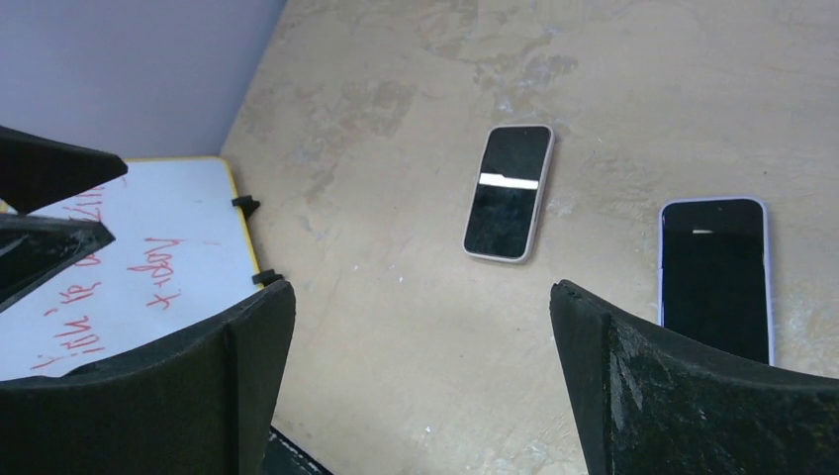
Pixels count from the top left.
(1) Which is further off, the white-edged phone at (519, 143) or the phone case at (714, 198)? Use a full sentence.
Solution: For the white-edged phone at (519, 143) versus the phone case at (714, 198), the deeper object is the white-edged phone.
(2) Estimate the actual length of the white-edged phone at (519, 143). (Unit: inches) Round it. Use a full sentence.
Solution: At its longest, the white-edged phone at (519, 143) measures roughly 6 inches.
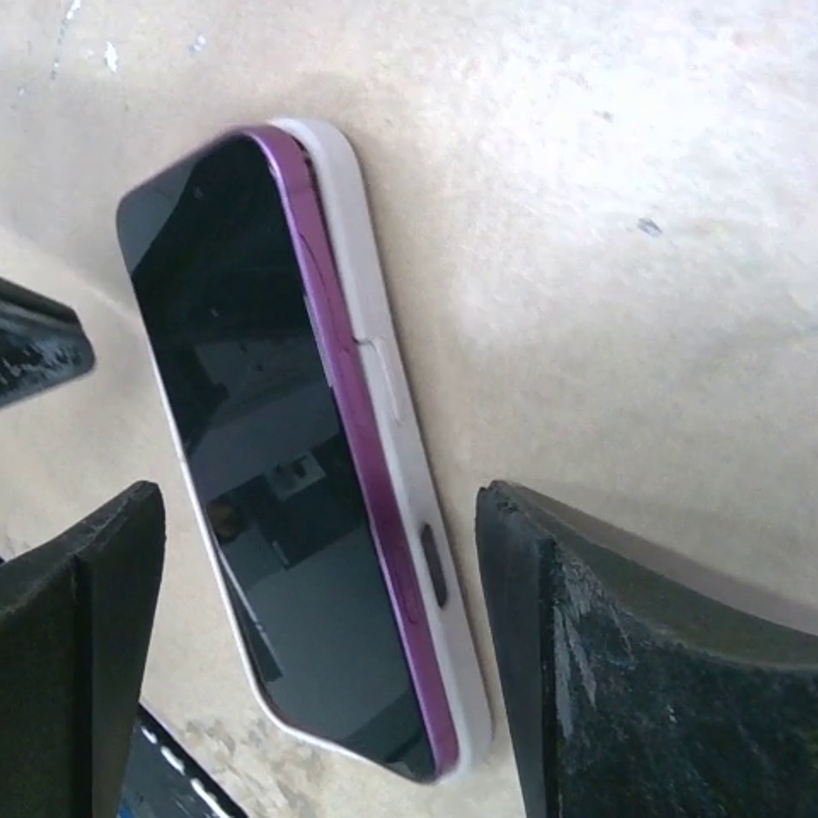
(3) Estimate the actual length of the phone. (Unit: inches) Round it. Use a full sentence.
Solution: At its longest, the phone measures roughly 6 inches.
